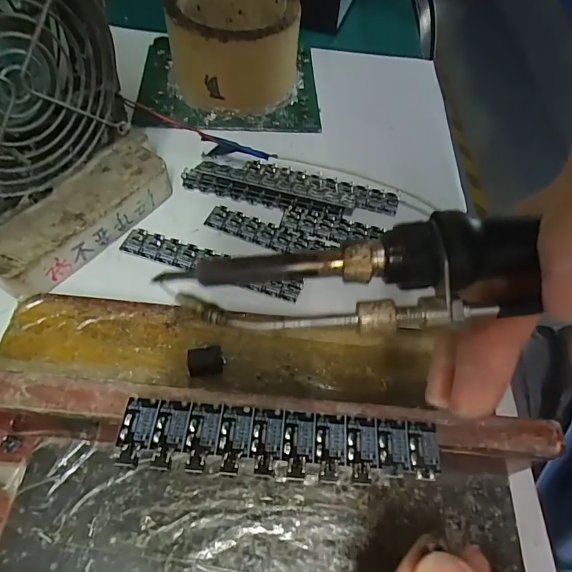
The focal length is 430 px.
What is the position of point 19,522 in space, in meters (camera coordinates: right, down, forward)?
(-0.101, 0.090, 0.165)

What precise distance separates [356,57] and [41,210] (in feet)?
0.993

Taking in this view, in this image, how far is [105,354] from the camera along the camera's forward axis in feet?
0.676

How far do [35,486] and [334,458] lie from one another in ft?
0.398

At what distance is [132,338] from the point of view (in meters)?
0.212

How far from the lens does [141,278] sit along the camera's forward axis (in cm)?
24.5

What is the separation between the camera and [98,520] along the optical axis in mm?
167

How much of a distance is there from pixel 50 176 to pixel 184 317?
0.114m

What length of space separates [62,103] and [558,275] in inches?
9.26

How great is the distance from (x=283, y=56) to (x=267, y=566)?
31.1 centimetres

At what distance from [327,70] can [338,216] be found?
0.196 meters

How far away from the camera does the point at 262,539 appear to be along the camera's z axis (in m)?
0.166

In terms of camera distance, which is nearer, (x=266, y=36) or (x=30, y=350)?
(x=30, y=350)

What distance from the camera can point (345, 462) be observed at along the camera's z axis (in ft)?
0.464

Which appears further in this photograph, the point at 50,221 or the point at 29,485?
the point at 50,221

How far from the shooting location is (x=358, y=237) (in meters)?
0.274

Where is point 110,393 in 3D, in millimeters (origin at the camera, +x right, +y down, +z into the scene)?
(-61, 37, 151)

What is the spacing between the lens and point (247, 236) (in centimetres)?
26.7

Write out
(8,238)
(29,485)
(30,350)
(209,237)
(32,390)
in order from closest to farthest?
(32,390) → (29,485) → (30,350) → (8,238) → (209,237)

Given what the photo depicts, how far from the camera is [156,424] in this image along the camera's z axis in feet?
0.477

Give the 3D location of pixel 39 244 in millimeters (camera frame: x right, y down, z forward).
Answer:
(-127, -21, 226)

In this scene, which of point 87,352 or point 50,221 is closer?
point 87,352

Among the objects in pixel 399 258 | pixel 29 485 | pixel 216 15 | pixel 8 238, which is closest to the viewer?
pixel 399 258
